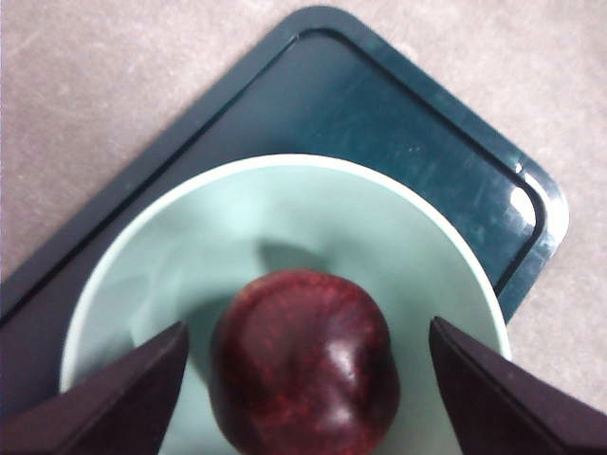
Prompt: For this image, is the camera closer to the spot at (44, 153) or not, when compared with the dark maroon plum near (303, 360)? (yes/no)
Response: no

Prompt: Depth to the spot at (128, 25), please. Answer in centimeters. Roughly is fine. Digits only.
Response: 20

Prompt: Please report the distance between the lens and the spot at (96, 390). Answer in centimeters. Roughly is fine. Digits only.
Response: 8

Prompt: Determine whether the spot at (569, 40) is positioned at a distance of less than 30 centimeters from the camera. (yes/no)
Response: yes

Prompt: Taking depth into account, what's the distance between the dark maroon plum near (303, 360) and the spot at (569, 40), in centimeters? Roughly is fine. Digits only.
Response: 23

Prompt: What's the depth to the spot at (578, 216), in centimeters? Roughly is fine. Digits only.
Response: 21

